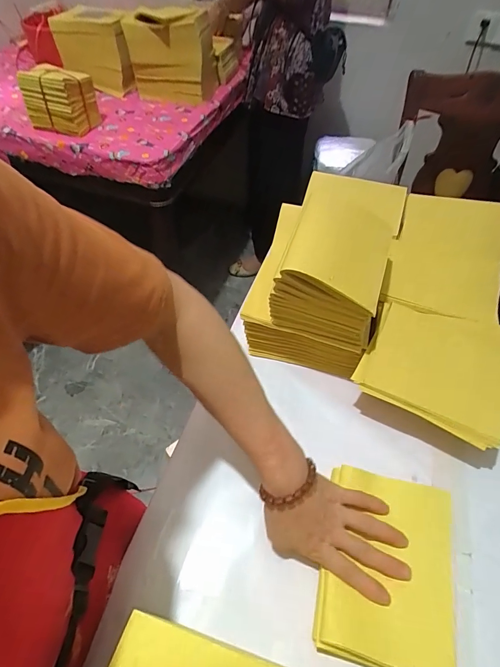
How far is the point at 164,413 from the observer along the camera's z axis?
145.9 cm

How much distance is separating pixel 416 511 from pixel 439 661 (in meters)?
0.12

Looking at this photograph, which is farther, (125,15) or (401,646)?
(125,15)

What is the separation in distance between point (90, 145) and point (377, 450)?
1125mm

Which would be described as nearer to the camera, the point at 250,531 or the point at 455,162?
the point at 250,531

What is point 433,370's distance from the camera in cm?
46.1

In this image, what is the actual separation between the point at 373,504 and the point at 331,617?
0.363 feet

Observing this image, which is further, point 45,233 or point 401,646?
point 401,646

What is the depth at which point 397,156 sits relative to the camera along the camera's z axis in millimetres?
1062

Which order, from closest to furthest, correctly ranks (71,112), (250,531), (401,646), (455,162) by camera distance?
(401,646) → (250,531) → (71,112) → (455,162)

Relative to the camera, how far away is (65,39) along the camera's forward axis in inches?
50.19

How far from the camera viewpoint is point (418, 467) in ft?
1.50

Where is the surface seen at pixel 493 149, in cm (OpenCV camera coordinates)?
(73.6, -55.8, 114.5)

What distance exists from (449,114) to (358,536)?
119.0 centimetres

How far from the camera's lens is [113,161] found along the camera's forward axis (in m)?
1.09

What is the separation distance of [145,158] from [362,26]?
1.18 metres

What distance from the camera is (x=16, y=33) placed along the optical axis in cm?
158.6

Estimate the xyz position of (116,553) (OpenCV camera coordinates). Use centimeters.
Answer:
(-13.4, 22.1, 37.9)

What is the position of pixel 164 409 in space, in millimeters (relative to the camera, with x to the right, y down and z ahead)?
(-332, 295, 1465)

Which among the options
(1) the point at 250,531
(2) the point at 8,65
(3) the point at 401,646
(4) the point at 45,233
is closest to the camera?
(4) the point at 45,233

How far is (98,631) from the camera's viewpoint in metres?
0.34

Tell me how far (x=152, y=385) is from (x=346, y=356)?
1220mm

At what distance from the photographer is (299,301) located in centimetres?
44.0
